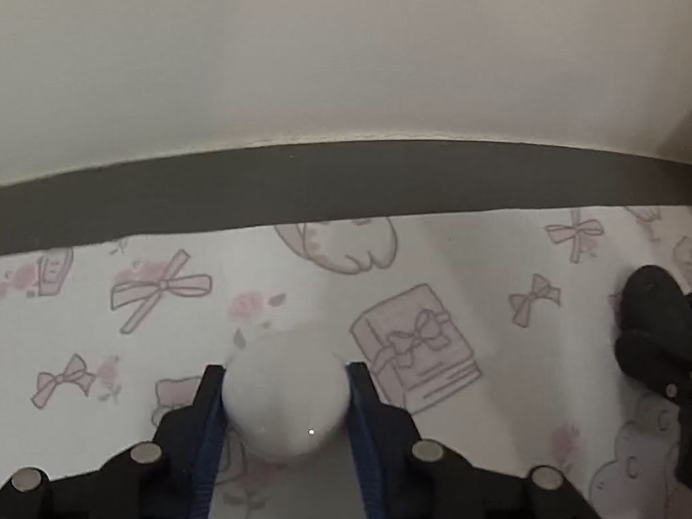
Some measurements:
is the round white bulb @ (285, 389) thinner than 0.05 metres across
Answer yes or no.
yes
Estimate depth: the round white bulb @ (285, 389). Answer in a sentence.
The round white bulb @ (285, 389) is at a depth of 104 millimetres.
